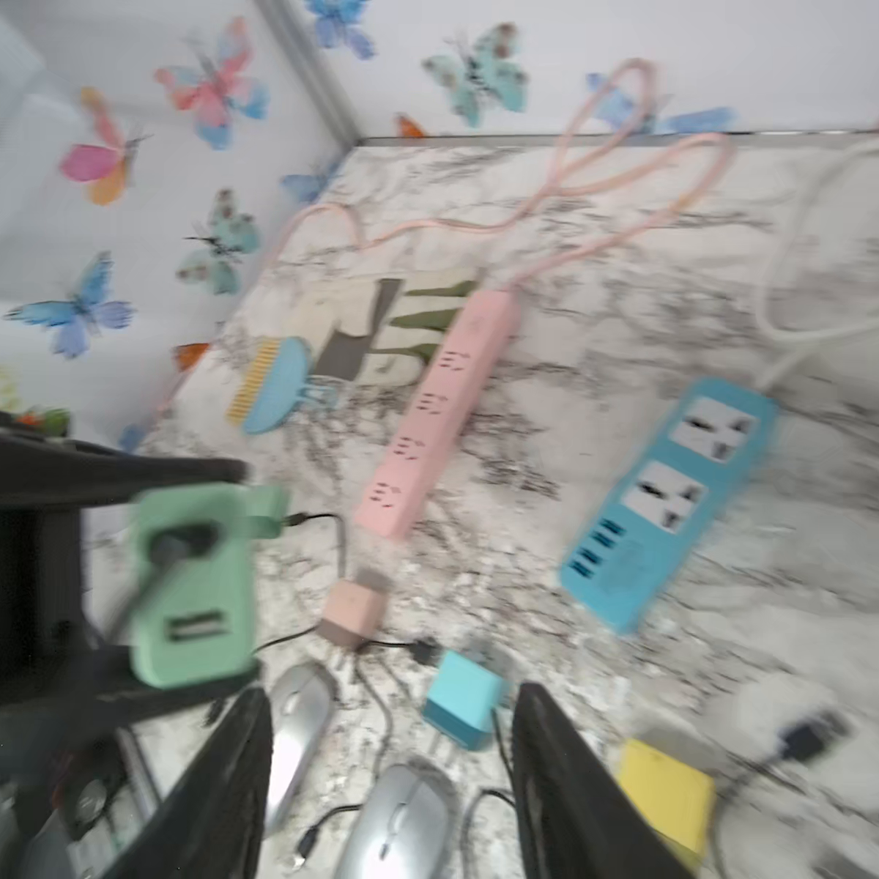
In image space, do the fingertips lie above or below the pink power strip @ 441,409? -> Below
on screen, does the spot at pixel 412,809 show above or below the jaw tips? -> Below
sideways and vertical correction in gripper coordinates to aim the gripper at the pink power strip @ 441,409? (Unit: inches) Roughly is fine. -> 2in right, 3in down
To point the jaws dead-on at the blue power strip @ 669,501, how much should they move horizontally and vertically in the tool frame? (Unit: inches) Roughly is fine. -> 7in right, 3in down
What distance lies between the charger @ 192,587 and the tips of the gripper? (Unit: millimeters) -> About 46mm
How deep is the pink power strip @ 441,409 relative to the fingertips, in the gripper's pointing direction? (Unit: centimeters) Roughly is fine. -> About 32cm
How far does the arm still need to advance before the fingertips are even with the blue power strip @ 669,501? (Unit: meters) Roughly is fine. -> About 0.19m
